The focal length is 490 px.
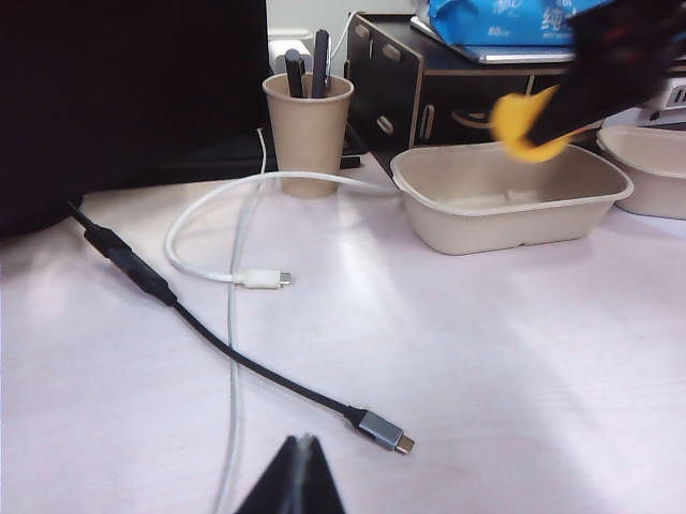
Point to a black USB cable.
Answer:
(258, 369)

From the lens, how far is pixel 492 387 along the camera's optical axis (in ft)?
0.896

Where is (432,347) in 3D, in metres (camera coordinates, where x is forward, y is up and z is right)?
(0.296, -0.054, 0.049)

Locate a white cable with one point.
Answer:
[230,276]

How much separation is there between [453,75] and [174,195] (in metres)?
0.263

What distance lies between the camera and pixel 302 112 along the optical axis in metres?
0.387

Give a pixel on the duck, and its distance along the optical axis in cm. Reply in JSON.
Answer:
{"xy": [520, 120], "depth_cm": 31.9}

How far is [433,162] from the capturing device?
0.421 m

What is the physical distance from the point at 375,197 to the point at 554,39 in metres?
0.212

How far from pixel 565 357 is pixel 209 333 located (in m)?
0.214

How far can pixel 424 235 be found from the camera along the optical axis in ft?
1.231

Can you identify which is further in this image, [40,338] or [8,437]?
[40,338]

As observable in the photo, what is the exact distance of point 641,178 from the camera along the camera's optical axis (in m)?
0.414

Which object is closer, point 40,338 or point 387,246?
point 40,338

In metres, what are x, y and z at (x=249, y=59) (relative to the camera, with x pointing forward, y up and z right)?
(0.392, 0.160, -0.083)

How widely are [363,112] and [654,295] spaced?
0.327 metres

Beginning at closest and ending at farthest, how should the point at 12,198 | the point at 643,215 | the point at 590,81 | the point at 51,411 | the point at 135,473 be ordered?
1. the point at 135,473
2. the point at 51,411
3. the point at 590,81
4. the point at 12,198
5. the point at 643,215

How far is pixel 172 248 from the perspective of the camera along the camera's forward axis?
361 mm

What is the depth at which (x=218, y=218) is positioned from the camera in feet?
1.331

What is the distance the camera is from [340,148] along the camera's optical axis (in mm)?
432

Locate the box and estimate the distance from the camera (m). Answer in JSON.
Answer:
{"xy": [504, 197], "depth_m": 0.452}
